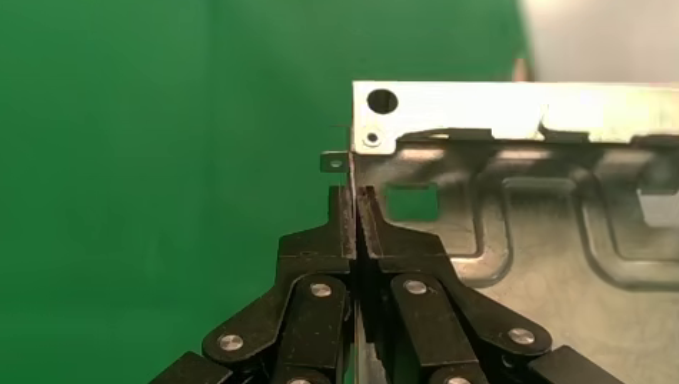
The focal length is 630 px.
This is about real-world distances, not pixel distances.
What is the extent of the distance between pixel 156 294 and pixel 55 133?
0.387 ft

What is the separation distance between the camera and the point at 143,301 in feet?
1.162

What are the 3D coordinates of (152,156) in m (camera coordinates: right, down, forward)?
(-0.117, -0.022, 0.385)

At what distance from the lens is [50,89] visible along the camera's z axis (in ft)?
1.259

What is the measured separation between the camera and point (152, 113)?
395mm

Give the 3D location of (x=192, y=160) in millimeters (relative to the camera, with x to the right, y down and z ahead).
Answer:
(-93, -20, 391)

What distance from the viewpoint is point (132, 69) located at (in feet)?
1.320

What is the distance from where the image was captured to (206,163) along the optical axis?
392mm

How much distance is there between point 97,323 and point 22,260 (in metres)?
0.056

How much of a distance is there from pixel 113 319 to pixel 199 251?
62 mm

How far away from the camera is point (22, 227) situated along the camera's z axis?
0.351 m

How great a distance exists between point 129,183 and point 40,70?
0.094 meters

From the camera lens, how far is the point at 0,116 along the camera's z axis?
0.370m

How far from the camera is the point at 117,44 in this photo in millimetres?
407

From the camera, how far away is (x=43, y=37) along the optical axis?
395 millimetres

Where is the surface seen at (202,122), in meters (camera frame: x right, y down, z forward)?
(-0.089, -0.045, 0.401)

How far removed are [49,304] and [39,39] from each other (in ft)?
0.564
